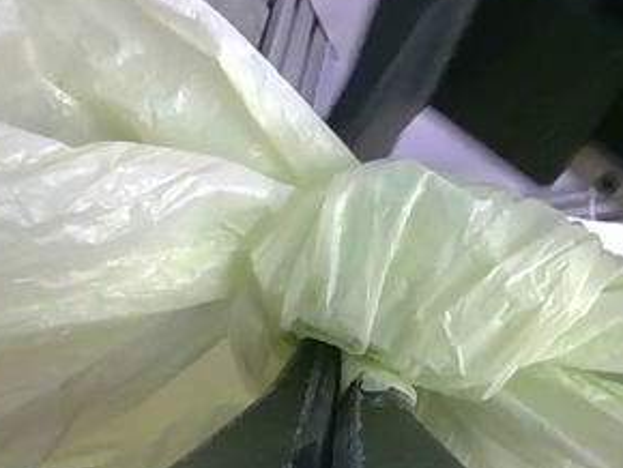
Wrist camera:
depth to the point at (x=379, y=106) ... 0.174 m
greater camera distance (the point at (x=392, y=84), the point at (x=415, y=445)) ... the point at (x=392, y=84)
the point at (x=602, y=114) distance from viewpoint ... 0.194 m
